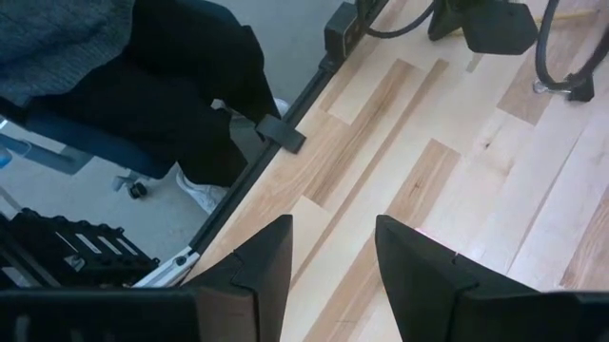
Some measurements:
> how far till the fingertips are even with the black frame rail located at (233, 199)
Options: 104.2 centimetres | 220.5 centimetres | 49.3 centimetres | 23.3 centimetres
23.3 centimetres
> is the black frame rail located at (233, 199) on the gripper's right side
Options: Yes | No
No
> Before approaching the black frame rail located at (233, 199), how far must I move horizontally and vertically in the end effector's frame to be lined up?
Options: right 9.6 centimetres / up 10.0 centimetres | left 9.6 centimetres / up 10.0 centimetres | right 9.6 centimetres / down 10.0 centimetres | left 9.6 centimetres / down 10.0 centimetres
left 9.6 centimetres / down 10.0 centimetres
